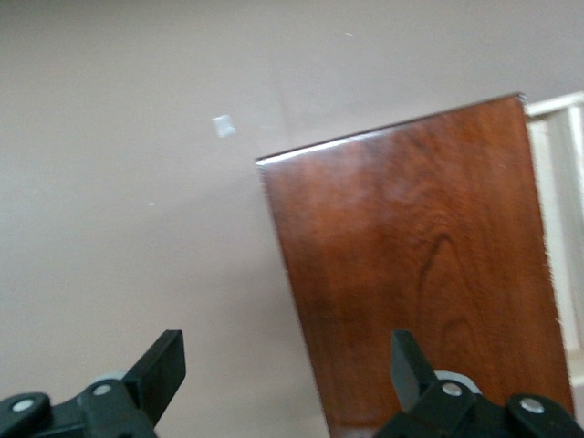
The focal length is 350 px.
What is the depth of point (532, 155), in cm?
33.2
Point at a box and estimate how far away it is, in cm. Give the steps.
Position in the image: (421, 265)
Endpoints: (299, 314), (545, 253)
Span in the image = sqrt((545 - 299)^2 + (314 - 253)^2) = 253 px
Physical span ≈ 24.9 cm
Distance = focal length * physical span / span in the image = 350 * 24.9 / 253 = 34.4 cm
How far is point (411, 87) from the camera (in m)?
0.525
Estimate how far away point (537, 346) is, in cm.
35.6
